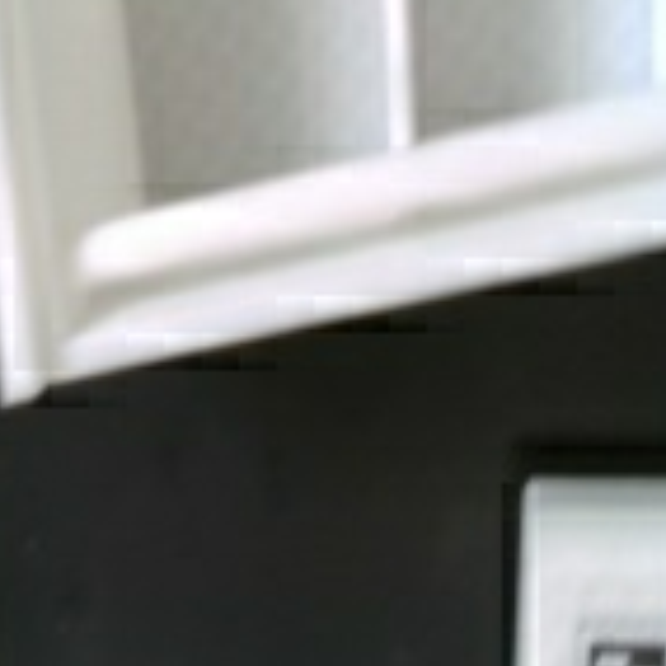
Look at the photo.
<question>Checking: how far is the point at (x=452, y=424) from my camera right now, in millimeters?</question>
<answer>approximately 198 mm</answer>
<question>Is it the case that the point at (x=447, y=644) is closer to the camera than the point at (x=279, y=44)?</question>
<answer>no</answer>
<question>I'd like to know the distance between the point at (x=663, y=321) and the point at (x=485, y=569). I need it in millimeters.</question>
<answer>approximately 59 mm</answer>
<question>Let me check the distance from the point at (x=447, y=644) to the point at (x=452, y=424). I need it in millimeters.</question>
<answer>approximately 37 mm</answer>
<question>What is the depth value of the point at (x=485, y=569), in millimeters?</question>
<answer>approximately 205 mm</answer>
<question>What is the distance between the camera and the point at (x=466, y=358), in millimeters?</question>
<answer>approximately 195 mm</answer>
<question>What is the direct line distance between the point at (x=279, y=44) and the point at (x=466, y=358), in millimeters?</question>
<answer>approximately 67 mm</answer>
